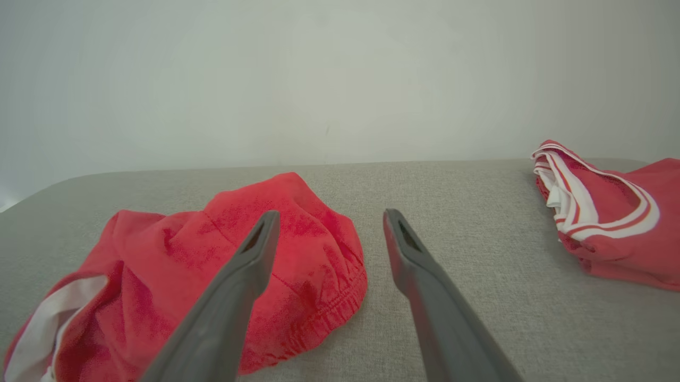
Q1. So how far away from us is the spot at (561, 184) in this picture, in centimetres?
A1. 23.8 centimetres.

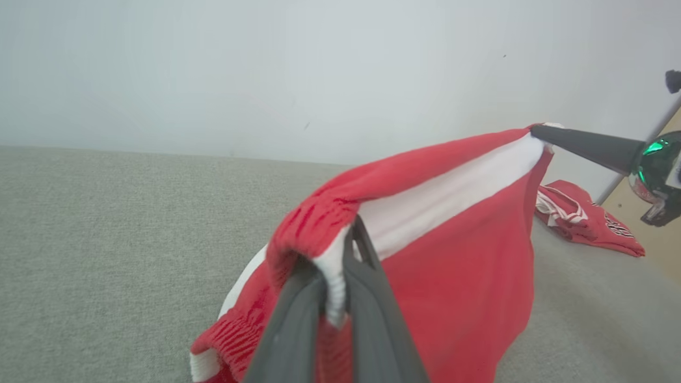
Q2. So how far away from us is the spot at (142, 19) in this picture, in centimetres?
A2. 39.7 centimetres.

